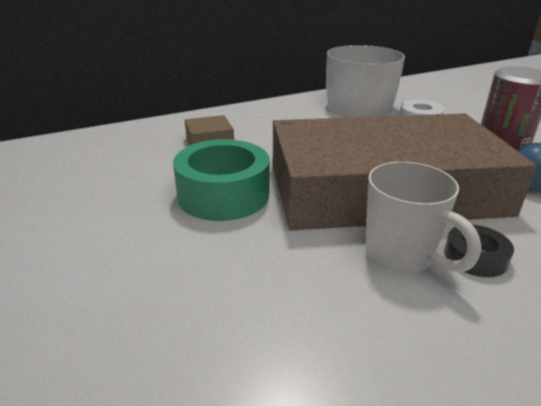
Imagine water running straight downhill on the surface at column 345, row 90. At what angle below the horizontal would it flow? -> 86 degrees
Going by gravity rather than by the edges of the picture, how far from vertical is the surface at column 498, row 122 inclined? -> 0 degrees
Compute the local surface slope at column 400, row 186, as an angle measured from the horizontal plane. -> 86 degrees
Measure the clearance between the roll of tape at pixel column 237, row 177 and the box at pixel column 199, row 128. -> 6.8 centimeters
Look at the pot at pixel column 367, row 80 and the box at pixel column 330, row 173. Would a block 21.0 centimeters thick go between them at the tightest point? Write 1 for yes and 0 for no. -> 0
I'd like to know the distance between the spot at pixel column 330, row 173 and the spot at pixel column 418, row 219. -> 10.1 centimeters
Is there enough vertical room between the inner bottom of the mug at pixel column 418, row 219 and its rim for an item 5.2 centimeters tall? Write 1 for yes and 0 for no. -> 1
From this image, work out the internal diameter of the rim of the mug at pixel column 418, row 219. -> 7.4 centimeters
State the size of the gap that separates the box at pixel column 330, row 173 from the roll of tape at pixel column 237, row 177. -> 1.2 centimeters
